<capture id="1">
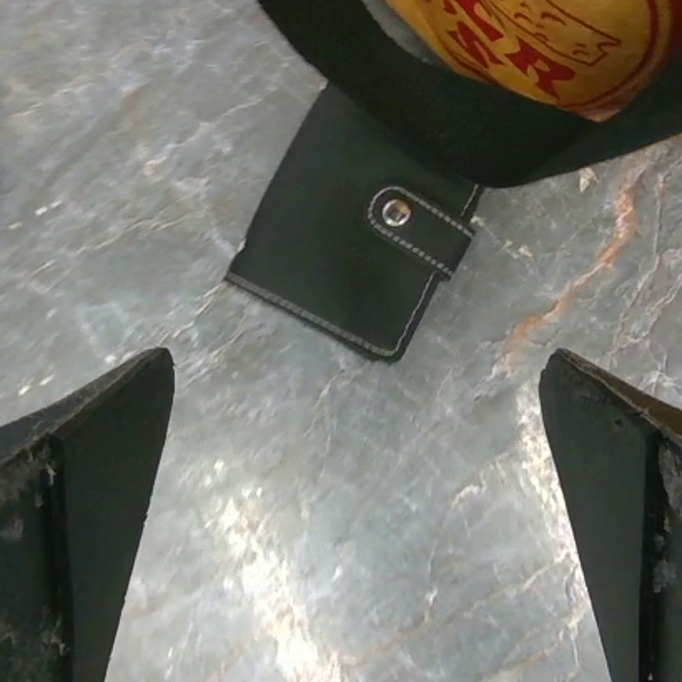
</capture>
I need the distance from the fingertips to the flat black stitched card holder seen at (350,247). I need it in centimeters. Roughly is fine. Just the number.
10
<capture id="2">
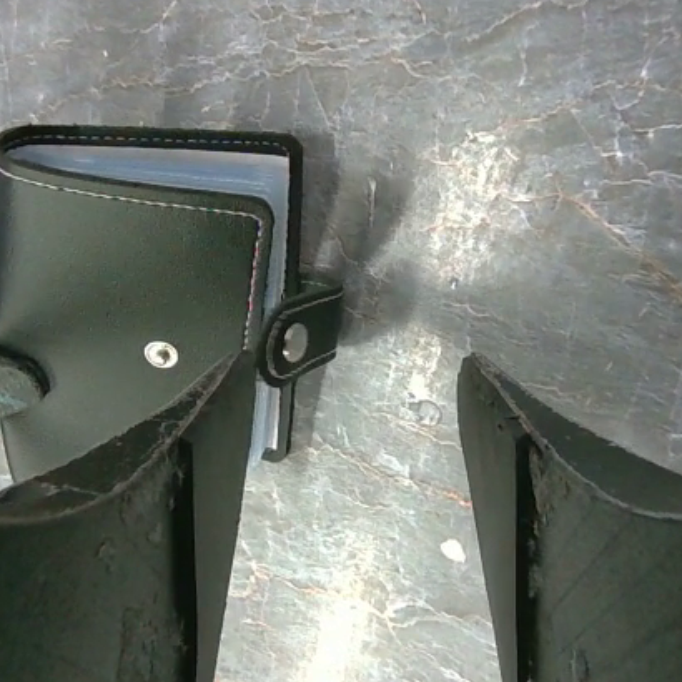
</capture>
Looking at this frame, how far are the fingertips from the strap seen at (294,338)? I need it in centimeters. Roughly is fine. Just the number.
2
